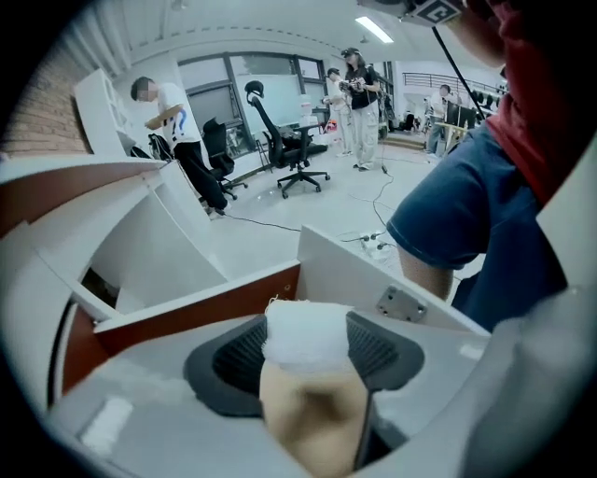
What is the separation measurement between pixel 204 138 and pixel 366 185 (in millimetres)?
2367

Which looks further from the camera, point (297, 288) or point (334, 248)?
point (297, 288)

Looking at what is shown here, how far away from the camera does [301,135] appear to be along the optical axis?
1.086 meters

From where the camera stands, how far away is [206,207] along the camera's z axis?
173.7 centimetres

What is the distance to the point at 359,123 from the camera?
1490mm

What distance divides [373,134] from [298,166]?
116.3cm

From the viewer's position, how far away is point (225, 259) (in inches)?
40.85

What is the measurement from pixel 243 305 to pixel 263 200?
1.620m

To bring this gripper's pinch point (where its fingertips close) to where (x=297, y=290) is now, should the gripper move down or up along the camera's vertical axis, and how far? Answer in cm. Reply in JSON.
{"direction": "down", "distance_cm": 2.7}

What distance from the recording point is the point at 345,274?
0.145 meters

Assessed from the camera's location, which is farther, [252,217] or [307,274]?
[252,217]

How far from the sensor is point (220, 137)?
152.2cm

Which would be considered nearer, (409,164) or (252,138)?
(409,164)

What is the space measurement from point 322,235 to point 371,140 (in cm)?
218.2

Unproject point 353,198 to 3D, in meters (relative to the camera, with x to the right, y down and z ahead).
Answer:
(0.512, -0.425, 1.319)

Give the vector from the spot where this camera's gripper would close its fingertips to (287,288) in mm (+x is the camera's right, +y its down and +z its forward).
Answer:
(-28, 18, 93)

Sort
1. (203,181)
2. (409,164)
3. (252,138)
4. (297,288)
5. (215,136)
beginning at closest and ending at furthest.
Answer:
(297,288) → (203,181) → (215,136) → (409,164) → (252,138)

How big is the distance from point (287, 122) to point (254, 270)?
3.413m

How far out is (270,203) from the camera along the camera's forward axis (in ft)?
5.002

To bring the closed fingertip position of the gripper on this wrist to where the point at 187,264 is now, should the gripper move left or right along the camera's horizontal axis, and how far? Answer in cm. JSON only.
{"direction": "left", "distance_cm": 55.1}

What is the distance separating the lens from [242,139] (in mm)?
2365

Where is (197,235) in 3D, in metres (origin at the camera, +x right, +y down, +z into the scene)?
(-0.919, -0.047, 1.076)

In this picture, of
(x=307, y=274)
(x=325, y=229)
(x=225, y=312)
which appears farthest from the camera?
(x=325, y=229)

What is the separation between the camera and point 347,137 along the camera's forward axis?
229.6cm

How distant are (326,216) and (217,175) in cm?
157.4

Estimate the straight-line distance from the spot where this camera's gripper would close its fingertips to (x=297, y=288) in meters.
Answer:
0.111

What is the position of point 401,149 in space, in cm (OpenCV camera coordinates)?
(237.0, -216.6, 256.9)
